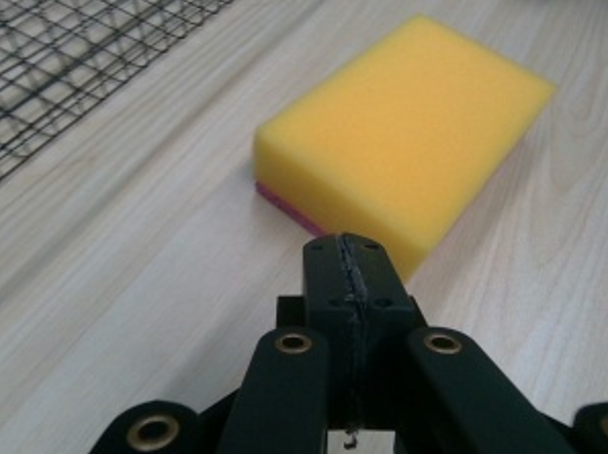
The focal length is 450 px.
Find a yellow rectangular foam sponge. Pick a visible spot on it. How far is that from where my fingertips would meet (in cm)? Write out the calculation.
Where the fingertips would meet: at (338, 271), depth ~ 11.4 cm
Yellow rectangular foam sponge: at (381, 154), depth ~ 14.9 cm
Forward = object depth - fingertip depth = 14.9 - 11.4 = 3.5 cm
Right of the fingertips ~ 1.7 cm
Down from the fingertips ~ -3.7 cm
Straight-line distance = sqrt(forward**2 + right**2 + down**2) = sqrt(3.5**2 + 1.7**2 + (-3.7)**2) = 5.4 cm
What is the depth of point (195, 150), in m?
0.18
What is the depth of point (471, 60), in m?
0.18
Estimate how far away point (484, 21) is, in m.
0.25
